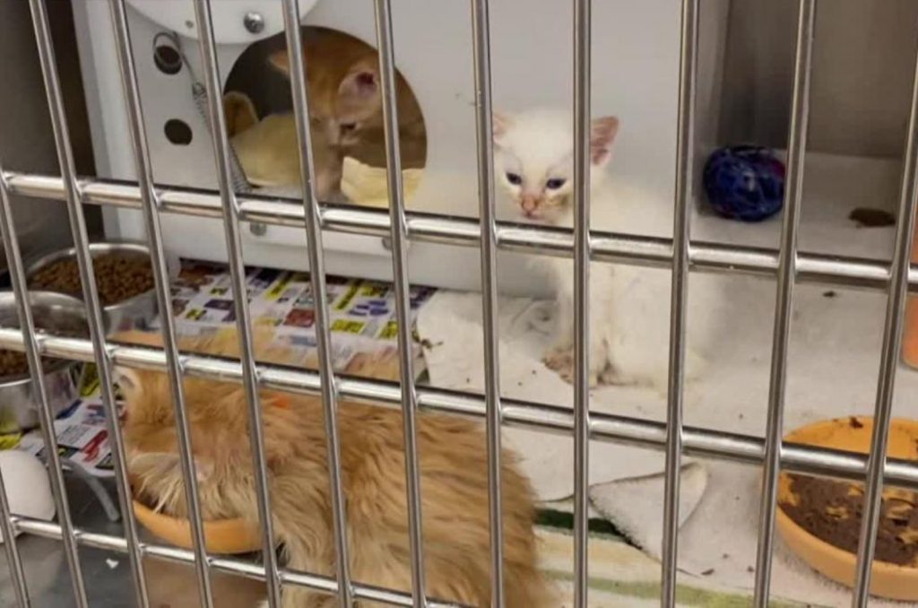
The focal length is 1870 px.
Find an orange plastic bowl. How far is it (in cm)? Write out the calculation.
Pixel: (212, 532)
Endpoints: (134, 516), (261, 543)
Apparent size = √((261 − 134)² + (543 − 516)²) = 130 px
Actual size ≈ 9.6 cm
Depth = focal length × actual size / apparent size = 1870 × 9.6 / 130 = 138.1 cm
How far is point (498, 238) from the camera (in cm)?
106.0
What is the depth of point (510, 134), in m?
1.68
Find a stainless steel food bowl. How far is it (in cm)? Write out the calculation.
Pixel: (123, 308)
Endpoints: (55, 252), (156, 312)
Apparent size = √((156 − 55)² + (312 − 252)²) = 117 px
Actual size ≈ 11.2 cm
Depth = focal length × actual size / apparent size = 1870 × 11.2 / 117 = 179.0 cm
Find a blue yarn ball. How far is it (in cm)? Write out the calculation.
Pixel: (744, 183)
Endpoints: (704, 167), (783, 197)
Apparent size = √((783 − 704)² + (197 − 167)²) = 85 px
Actual size ≈ 8.6 cm
Depth = focal length × actual size / apparent size = 1870 × 8.6 / 85 = 189.2 cm
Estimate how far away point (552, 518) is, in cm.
153.0
